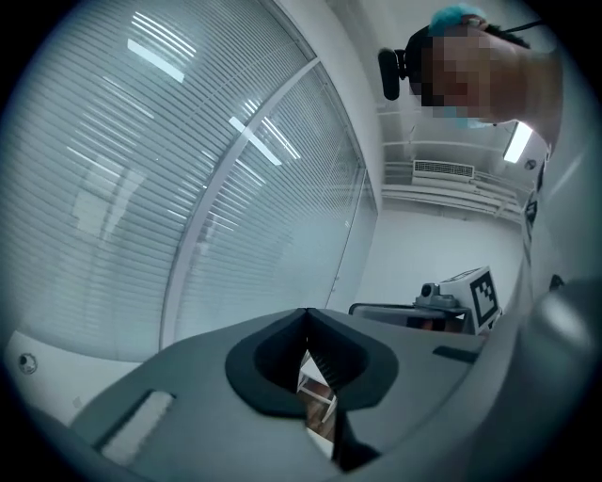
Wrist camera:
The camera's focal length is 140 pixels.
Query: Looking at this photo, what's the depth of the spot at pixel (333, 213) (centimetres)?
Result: 96.7 centimetres
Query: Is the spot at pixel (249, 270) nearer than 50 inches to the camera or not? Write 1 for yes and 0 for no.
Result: 1
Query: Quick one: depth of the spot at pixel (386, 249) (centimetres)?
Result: 200.2 centimetres
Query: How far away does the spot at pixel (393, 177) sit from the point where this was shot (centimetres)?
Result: 214.9 centimetres
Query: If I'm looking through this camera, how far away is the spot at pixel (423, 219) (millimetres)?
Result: 1932 millimetres
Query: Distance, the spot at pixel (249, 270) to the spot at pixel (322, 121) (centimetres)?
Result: 91.9 centimetres
